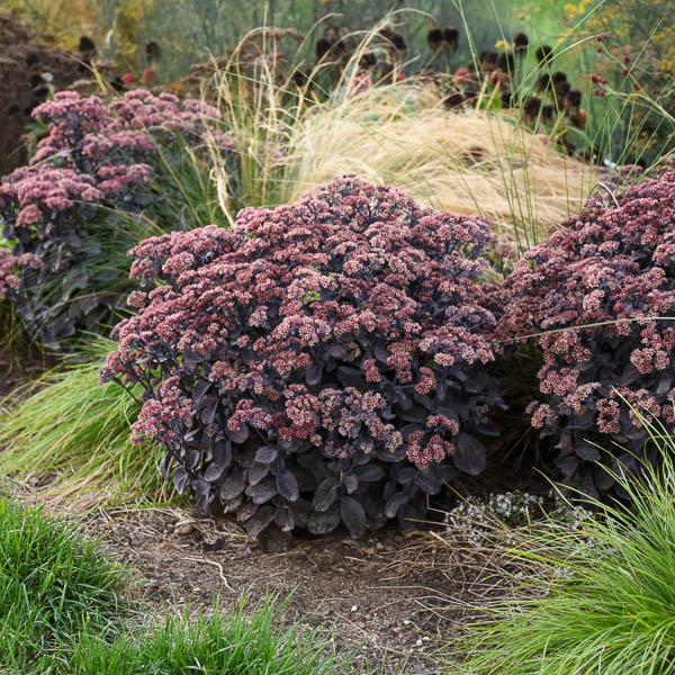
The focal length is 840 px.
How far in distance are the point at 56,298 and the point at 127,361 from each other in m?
1.70

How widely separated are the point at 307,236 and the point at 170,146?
7.63 feet

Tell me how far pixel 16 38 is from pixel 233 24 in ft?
6.78

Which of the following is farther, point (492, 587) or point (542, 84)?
point (542, 84)

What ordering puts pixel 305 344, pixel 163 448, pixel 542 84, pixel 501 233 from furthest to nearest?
pixel 542 84
pixel 501 233
pixel 163 448
pixel 305 344

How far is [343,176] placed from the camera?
3.29m

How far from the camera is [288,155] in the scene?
4891mm

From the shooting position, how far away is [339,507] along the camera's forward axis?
2.98 metres

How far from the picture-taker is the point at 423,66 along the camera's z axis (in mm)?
8086

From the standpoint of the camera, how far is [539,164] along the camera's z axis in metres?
5.43

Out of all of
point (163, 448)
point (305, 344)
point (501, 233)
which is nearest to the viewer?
point (305, 344)

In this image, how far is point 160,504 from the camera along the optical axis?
3.34 m

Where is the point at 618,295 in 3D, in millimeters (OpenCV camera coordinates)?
(931, -140, 2783)

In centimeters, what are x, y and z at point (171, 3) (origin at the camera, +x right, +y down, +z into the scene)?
(-179, -361, 907)

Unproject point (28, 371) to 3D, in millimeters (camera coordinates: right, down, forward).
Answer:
(-1769, 197, 4805)

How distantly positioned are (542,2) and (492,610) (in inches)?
295

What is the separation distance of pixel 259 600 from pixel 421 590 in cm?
54

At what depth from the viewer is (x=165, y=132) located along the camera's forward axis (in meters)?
5.02

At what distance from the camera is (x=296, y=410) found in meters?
2.71

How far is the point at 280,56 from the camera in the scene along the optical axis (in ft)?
21.4

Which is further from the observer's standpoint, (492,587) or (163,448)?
(163,448)

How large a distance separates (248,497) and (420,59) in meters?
6.07

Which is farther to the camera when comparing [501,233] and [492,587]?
[501,233]
